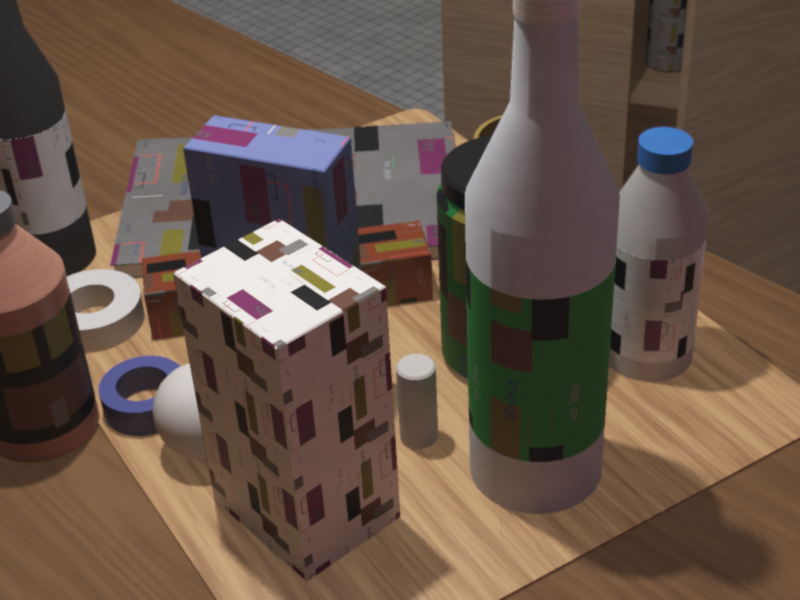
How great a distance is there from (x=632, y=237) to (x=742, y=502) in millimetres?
161

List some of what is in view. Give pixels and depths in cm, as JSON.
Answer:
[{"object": "box", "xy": [293, 393], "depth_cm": 63.9}, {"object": "cylinder", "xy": [417, 401], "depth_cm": 76.8}]

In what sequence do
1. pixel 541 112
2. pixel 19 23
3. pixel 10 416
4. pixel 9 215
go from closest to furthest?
pixel 541 112 → pixel 9 215 → pixel 10 416 → pixel 19 23

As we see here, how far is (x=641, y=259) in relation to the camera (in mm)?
778

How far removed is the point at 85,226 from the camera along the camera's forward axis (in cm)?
94.2

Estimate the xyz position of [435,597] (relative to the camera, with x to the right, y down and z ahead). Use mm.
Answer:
(19, 155, 704)

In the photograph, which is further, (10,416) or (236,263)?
(10,416)

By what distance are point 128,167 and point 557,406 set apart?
0.495 m

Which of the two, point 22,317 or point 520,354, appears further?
point 22,317

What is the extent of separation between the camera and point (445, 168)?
77.1cm

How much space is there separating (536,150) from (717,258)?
0.348m

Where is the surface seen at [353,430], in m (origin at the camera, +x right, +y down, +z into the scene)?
(-0.024, 0.066, 0.684)

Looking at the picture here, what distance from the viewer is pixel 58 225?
3.016 ft

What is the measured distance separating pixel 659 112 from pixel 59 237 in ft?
4.719

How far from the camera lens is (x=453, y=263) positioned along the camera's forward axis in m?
0.786

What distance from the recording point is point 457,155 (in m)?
0.782

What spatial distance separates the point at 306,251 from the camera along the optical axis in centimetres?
67.7

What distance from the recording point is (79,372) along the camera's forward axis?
78.8 cm
